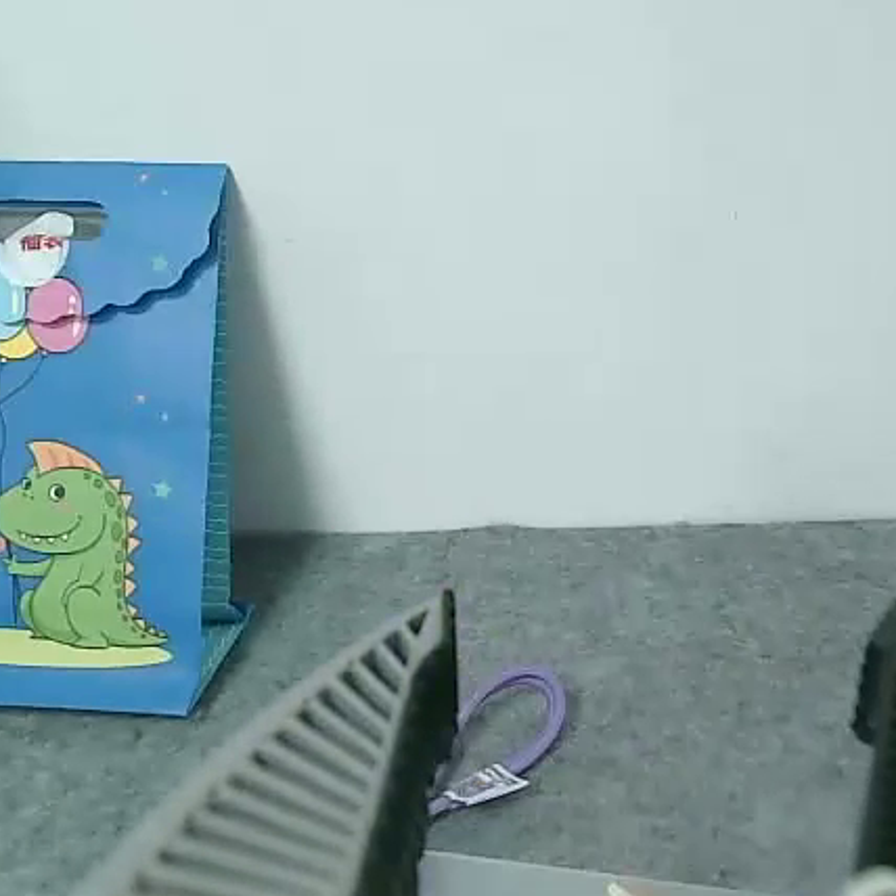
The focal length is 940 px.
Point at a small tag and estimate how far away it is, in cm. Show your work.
Pixel: (490, 781)
Edges: (450, 797), (513, 774)
Size in pixels = √((513 − 450)² + (797 − 774)²) = 67 px
Real size ≈ 2.8 cm
Depth = focal length × real size ÷ size in pixels = 940 × 2.8 ÷ 67 = 39.3 cm
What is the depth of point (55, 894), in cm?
38.1
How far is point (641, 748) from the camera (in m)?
0.415
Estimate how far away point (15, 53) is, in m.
0.432
